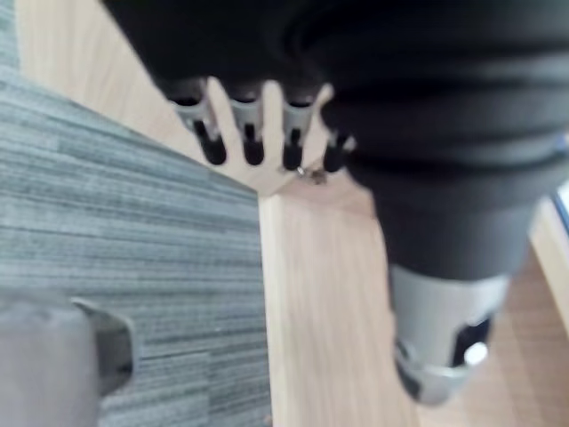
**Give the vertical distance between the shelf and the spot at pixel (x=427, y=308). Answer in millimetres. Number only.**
397

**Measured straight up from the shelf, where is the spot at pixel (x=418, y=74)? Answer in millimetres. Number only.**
412

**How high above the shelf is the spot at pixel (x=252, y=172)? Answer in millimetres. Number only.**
33

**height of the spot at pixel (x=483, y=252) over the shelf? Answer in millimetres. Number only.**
408

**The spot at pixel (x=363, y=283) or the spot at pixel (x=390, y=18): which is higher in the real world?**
spot at pixel (x=390, y=18)

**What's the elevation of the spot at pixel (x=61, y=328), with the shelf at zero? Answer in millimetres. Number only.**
312

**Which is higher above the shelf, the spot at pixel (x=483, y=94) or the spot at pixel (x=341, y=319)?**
spot at pixel (x=483, y=94)

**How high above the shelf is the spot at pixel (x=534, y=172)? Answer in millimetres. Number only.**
417

